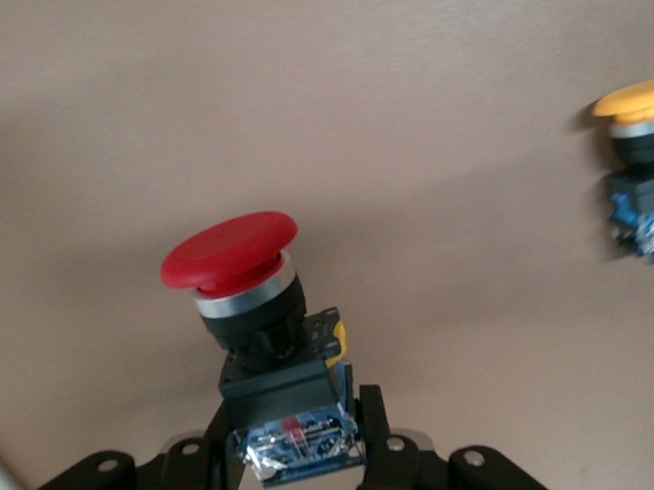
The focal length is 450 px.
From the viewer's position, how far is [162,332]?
261 mm

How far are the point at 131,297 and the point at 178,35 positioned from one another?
0.476ft

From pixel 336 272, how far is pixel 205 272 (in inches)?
5.29

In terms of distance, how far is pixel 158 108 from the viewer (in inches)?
8.97

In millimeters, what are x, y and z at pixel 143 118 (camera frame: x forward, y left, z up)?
(230, 95, 65)

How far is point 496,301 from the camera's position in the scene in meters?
0.236

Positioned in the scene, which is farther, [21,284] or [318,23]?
[21,284]

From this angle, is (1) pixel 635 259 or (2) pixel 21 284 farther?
(2) pixel 21 284

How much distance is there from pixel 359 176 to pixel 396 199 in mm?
22

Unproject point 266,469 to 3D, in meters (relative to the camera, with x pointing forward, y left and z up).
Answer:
(0.132, 0.018, -0.067)

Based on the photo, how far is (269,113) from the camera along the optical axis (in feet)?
0.732

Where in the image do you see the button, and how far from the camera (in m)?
(252, 315), 0.117 m

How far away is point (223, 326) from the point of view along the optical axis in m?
0.119

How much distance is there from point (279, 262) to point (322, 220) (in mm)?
114

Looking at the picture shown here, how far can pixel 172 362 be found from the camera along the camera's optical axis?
26.6cm

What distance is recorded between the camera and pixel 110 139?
234 mm

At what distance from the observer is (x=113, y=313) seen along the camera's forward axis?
0.261m
